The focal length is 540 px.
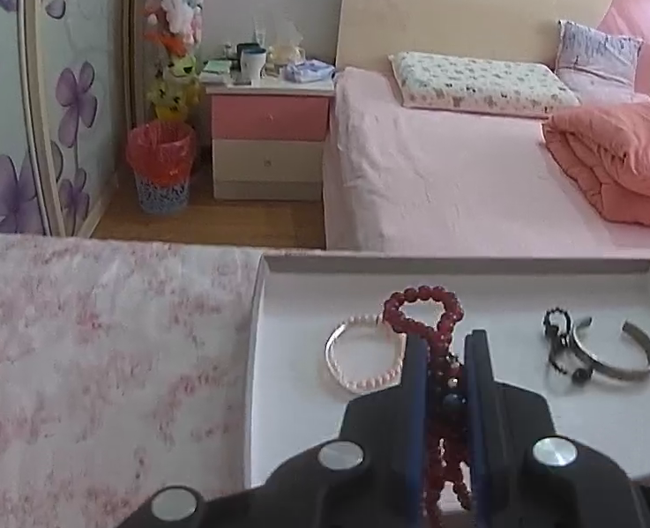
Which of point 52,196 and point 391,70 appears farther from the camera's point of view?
point 391,70

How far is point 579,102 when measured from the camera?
174.7 centimetres

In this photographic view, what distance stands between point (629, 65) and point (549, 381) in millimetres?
2202

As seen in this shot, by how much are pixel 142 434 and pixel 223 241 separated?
160.2cm

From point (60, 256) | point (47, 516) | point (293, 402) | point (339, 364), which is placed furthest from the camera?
point (60, 256)

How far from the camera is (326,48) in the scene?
2118 mm

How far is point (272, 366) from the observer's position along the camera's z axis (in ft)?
1.107

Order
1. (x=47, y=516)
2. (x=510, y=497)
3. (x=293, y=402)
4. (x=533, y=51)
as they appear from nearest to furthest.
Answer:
(x=510, y=497)
(x=47, y=516)
(x=293, y=402)
(x=533, y=51)

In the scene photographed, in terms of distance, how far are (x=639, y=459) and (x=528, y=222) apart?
37.54 inches

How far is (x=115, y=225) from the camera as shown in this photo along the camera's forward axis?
1.910 m

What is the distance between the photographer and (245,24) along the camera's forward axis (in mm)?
2052

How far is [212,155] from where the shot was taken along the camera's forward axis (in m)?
1.990

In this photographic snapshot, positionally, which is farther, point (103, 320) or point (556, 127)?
point (556, 127)

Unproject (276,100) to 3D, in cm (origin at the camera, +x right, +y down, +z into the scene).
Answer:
(-18.7, -57.4, 187.9)

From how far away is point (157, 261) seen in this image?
0.431m

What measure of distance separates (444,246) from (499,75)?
3.644 ft

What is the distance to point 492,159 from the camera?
144.0cm

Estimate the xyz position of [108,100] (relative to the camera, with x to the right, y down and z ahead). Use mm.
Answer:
(-870, -602, 1927)

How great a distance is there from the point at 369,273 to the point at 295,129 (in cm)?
162.8

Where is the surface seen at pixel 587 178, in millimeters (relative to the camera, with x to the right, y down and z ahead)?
(690, -223, 1301)

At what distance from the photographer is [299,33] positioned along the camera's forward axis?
207.7 centimetres

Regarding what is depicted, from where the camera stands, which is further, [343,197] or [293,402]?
[343,197]

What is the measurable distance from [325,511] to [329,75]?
2.038 metres
